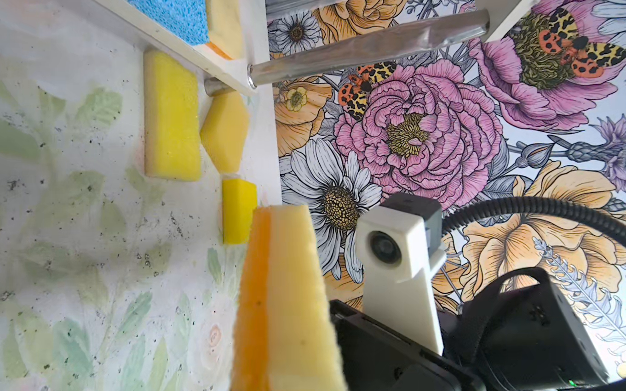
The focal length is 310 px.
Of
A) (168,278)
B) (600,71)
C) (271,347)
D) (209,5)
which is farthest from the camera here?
(600,71)

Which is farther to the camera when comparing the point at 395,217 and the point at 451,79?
the point at 451,79

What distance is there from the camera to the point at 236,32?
0.981 feet

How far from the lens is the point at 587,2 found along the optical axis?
27.27 inches

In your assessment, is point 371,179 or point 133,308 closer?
point 133,308

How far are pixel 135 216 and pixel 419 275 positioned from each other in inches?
8.96

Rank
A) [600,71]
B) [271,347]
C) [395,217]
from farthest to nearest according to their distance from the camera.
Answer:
[600,71] → [395,217] → [271,347]

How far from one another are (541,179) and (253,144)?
60.8cm

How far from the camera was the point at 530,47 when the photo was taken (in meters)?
0.712

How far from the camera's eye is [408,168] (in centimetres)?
76.0

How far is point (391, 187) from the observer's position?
2.517 ft

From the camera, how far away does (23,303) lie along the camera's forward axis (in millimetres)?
167

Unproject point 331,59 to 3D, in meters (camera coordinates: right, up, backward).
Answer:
(0.020, 0.153, -0.365)

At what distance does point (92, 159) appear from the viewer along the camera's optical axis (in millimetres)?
216

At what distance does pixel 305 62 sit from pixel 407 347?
29.9 cm

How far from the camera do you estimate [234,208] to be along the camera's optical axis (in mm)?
427

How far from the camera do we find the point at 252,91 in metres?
0.395

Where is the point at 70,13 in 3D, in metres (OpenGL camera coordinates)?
(-0.180, 0.126, -0.201)

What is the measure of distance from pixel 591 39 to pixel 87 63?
0.908 meters

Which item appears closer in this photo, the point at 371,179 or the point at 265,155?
the point at 265,155

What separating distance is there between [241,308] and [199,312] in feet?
1.006

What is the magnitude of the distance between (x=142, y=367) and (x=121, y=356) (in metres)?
0.029

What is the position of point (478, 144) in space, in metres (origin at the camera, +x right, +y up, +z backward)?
(0.362, 0.110, -0.734)
